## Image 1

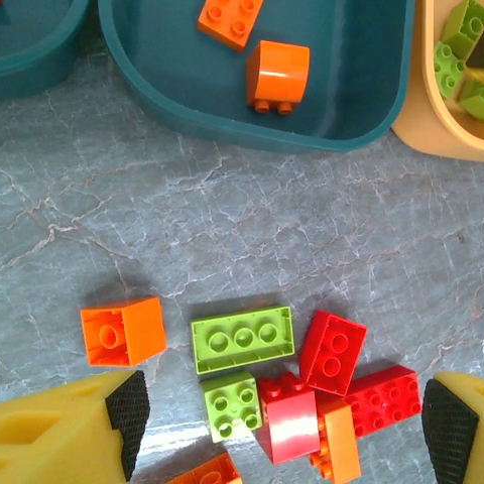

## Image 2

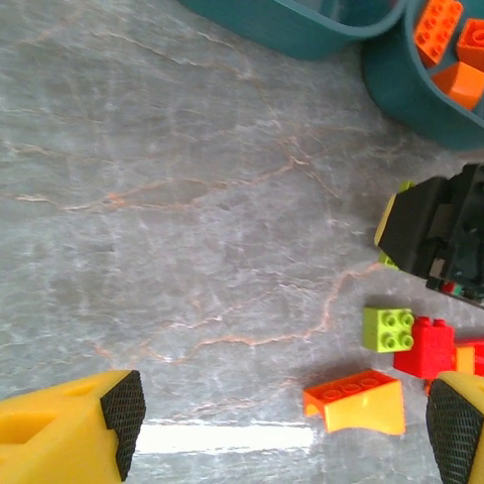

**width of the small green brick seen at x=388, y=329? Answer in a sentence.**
The real-world width of the small green brick seen at x=388, y=329 is close to 0.038 m.

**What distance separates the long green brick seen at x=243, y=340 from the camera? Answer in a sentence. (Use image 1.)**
The camera sees the long green brick seen at x=243, y=340 at a depth of 0.252 m.

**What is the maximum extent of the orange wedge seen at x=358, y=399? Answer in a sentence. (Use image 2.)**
The overall length of the orange wedge seen at x=358, y=399 works out to 0.071 m.

